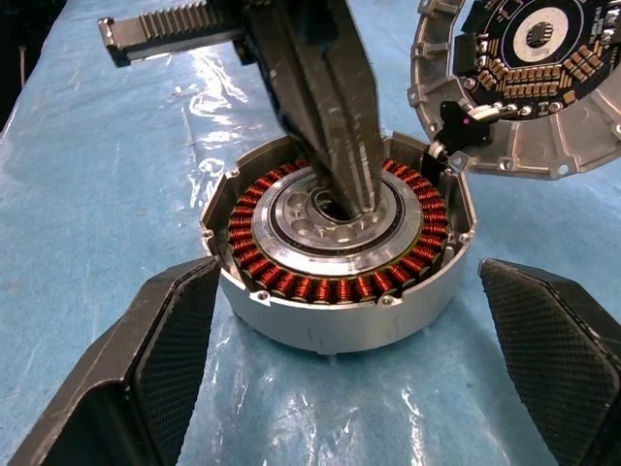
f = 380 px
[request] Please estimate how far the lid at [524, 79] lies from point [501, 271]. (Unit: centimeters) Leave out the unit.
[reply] 6.9
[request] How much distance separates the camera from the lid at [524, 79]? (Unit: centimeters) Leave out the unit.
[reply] 11.9
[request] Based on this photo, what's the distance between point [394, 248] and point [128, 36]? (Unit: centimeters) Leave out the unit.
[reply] 10.5
